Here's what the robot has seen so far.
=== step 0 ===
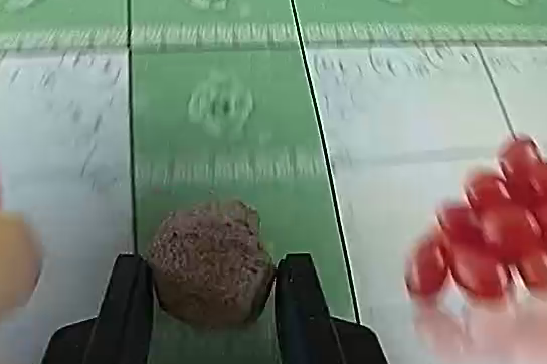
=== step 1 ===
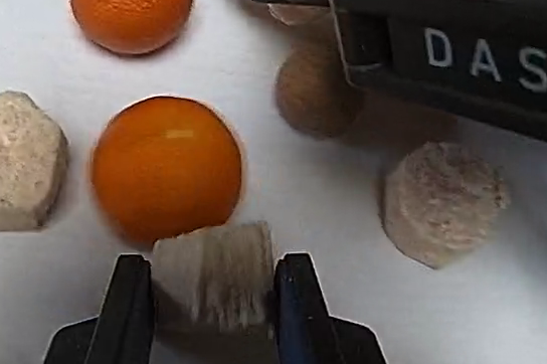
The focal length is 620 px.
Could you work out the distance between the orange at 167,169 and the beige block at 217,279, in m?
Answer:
Roughly 0.024 m.
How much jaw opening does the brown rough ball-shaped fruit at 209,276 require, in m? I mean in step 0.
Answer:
My estimate is 0.022 m.
